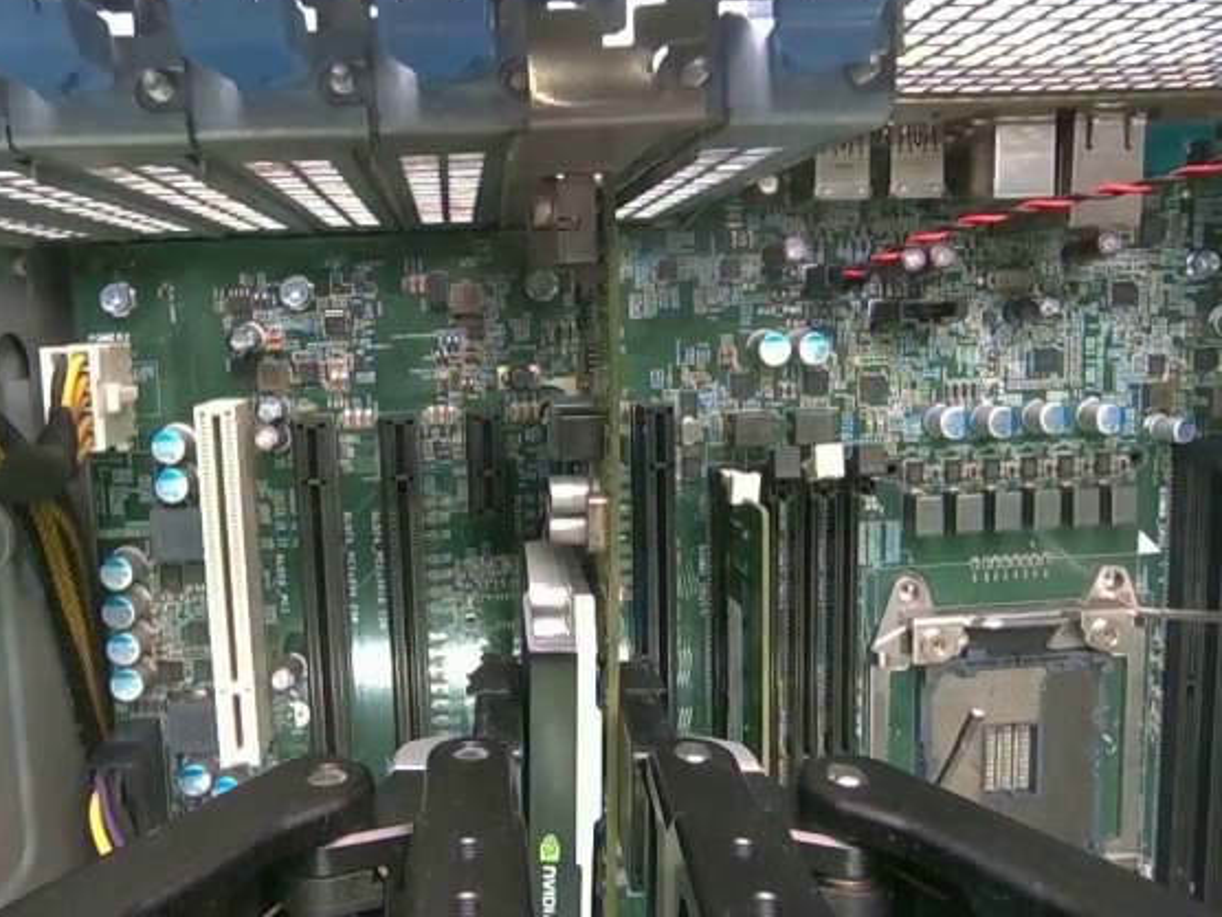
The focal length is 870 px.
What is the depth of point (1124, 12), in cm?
12.5
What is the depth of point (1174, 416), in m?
0.224
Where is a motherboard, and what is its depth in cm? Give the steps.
Position in the image: (902, 421)
Edges: (95, 529), (1168, 529)
Size in pixels = 1168 - 95 = 1073 px
Physical size ≈ 27.6 cm
Depth = focal length · physical size / size in pixels = 870 · 27.6 / 1073 = 22.4 cm
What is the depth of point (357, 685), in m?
0.216
